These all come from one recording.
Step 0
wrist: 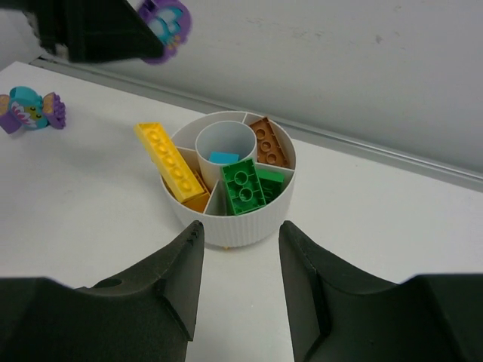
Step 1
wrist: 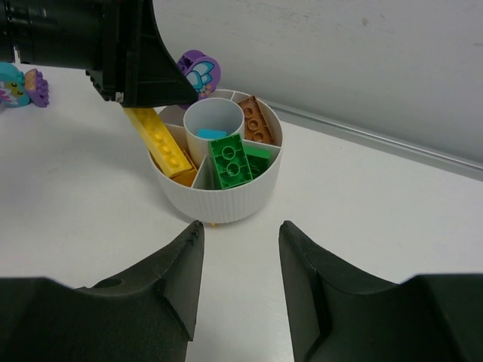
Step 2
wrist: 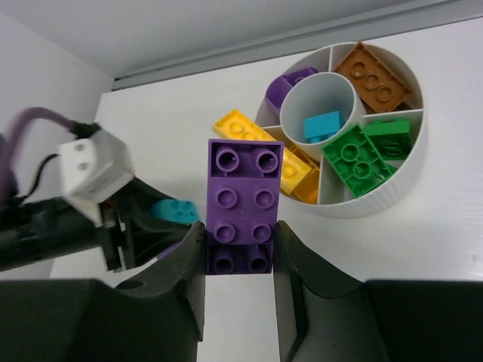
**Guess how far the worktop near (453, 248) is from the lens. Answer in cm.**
It's roughly 25.5cm from the lens.

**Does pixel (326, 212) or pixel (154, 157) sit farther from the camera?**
Pixel (154, 157) is the farther one.

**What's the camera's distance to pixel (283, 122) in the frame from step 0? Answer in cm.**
Approximately 51.4cm.

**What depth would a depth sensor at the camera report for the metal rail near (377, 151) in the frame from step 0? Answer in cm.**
47.0cm from the camera.

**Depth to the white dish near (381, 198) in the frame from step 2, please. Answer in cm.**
The depth is 23.4cm.

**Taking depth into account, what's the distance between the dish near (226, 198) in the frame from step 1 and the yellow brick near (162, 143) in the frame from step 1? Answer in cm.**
Roughly 9.1cm in a straight line.

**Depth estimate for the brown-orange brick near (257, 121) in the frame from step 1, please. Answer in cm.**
That's 35.8cm.

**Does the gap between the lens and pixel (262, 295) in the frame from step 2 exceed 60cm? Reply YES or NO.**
NO

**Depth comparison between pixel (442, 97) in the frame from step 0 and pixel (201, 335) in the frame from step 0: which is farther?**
Pixel (442, 97) in the frame from step 0 sits farther back.

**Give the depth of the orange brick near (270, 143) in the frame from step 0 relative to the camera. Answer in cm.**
It's 35.1cm away.

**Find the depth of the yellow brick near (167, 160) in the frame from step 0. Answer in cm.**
That's 31.3cm.

